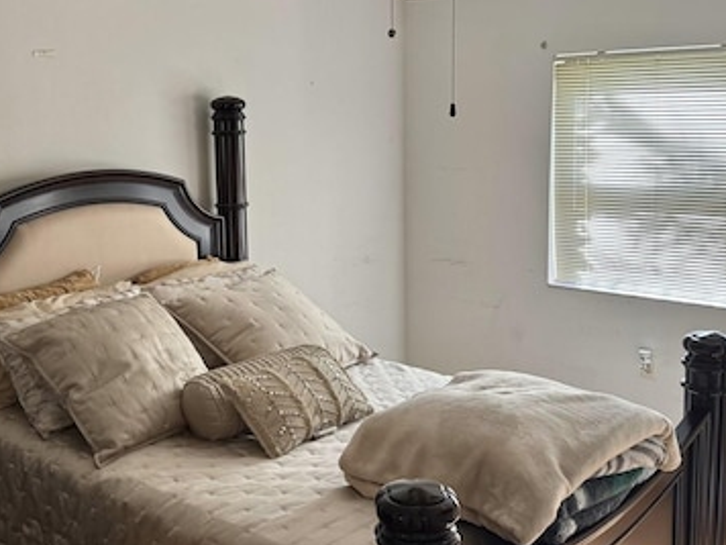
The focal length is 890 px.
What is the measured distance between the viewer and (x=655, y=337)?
4.22m

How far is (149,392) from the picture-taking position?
8.60 feet

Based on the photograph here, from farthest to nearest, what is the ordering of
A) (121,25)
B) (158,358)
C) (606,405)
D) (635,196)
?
(635,196) > (121,25) > (158,358) > (606,405)

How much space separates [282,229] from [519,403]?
2187 mm

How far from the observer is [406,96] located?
4.79 metres

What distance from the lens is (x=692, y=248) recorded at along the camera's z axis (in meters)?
4.03

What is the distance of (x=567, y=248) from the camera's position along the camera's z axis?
4412mm

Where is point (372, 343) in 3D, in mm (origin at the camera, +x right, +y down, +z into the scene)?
(44, 381, 4820)

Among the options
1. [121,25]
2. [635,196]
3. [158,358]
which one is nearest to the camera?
[158,358]

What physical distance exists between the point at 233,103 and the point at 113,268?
0.89m

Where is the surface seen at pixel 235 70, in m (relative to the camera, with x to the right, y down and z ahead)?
(-0.56, -0.89, 3.85)

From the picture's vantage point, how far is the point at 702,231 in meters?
3.98

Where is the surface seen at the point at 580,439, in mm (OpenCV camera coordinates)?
(495, 382, 2115)

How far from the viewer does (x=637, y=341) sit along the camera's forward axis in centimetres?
427

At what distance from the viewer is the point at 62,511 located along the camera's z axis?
247 centimetres

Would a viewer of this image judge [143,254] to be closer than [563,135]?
Yes

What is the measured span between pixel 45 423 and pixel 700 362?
1915 mm

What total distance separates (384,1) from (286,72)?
0.81 meters

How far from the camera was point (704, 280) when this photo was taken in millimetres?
4031

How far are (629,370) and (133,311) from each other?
2505 millimetres

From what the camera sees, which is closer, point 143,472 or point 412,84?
point 143,472

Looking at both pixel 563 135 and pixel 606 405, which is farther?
pixel 563 135

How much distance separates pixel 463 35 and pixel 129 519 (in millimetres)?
3114
